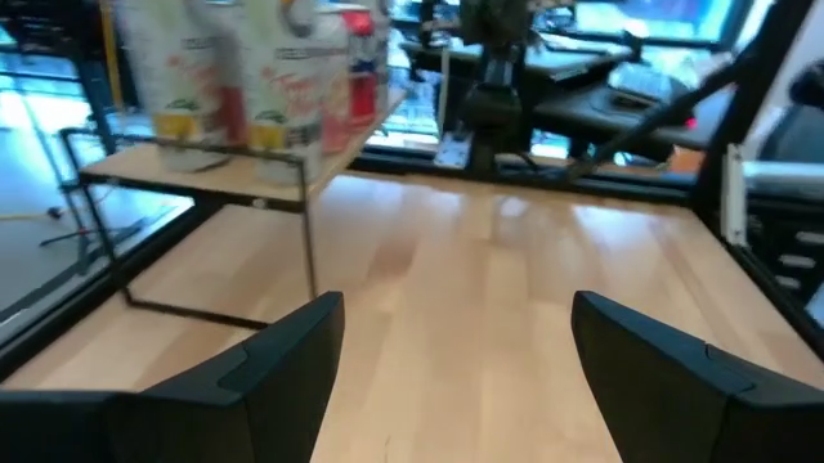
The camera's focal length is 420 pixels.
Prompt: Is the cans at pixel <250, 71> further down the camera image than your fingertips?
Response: no

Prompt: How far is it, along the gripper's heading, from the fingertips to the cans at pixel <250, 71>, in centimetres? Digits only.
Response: 21.2

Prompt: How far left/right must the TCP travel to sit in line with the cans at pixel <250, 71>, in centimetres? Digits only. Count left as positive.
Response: 12.6

